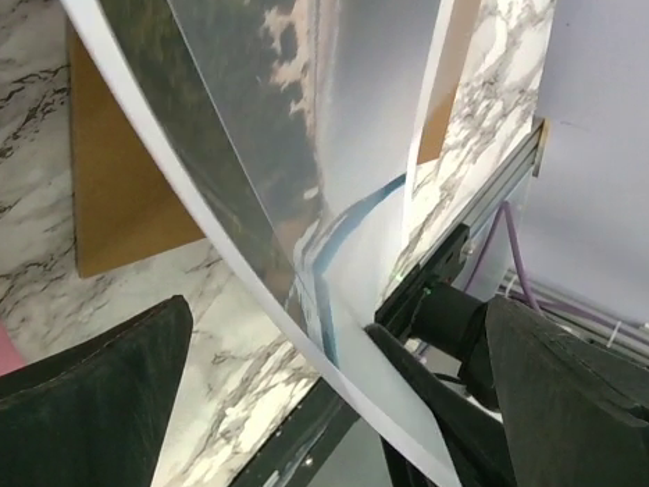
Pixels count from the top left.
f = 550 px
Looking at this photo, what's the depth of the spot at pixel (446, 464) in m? About 0.191 meters.
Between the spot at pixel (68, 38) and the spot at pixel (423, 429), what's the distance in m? Roughly 0.176 meters.
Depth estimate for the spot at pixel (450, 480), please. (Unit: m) It's about 0.188 meters away.
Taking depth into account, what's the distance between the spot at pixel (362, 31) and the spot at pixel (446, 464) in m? Roughly 0.216 meters.
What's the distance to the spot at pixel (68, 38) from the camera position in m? Its depth is about 0.174 meters.
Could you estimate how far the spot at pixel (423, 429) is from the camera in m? Close to 0.197 meters.
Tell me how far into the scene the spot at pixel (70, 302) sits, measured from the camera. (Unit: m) Close to 0.218 meters.
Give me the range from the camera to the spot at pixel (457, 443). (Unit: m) About 0.198 meters from the camera.
